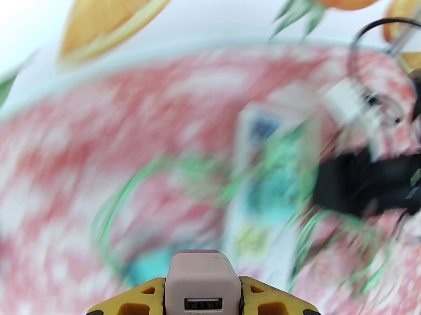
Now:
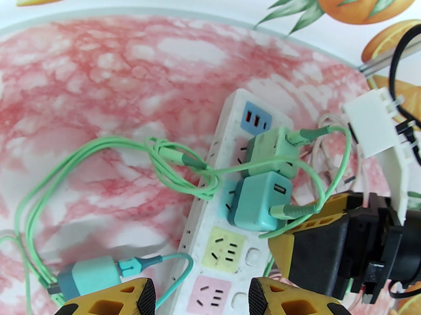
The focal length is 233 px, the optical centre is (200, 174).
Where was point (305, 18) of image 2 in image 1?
[312, 18]
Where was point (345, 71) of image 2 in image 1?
[369, 57]
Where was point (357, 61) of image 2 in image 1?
[381, 43]
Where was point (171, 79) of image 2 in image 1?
[204, 106]
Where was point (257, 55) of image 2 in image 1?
[276, 66]
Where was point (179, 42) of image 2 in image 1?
[205, 72]
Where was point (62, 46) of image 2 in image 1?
[112, 94]
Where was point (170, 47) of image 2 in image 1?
[198, 79]
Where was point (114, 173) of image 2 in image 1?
[168, 185]
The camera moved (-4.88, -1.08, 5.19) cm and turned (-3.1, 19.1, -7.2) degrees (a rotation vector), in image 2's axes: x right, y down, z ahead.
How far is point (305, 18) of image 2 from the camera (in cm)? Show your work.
Match in image 1: (312, 18)
Lens distortion: too large to triangulate
Depth by eye ≈ 30.6 cm
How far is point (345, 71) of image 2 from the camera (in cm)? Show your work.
Match in image 1: (369, 57)
Lens distortion: too large to triangulate
Depth by eye ≈ 40.6 cm
